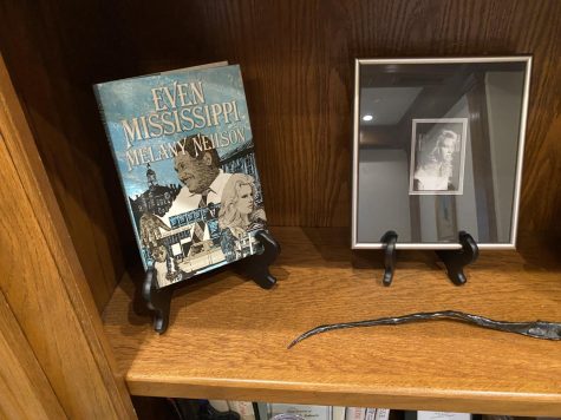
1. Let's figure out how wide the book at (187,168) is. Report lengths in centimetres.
15.1 cm
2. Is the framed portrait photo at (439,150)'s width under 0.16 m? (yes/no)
no
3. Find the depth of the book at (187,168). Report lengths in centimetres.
86.3 cm
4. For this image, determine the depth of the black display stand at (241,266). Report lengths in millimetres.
965 mm
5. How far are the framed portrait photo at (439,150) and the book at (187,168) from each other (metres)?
0.291 m
